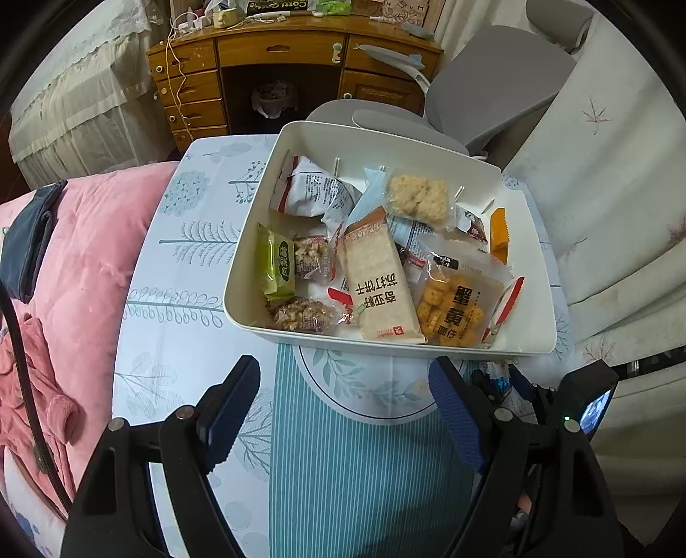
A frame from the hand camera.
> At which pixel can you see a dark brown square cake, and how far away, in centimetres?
no dark brown square cake visible
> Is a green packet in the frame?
yes
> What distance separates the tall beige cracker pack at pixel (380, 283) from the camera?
24.6 cm
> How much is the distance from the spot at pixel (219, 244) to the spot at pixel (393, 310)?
21.7 cm
